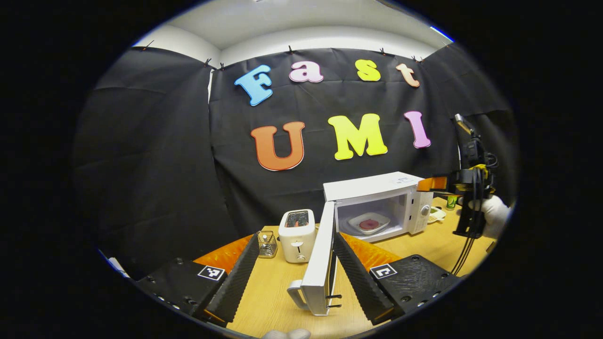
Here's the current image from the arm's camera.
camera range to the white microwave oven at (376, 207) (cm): 59.4
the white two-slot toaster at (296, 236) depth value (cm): 40.0
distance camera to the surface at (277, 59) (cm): 74.2
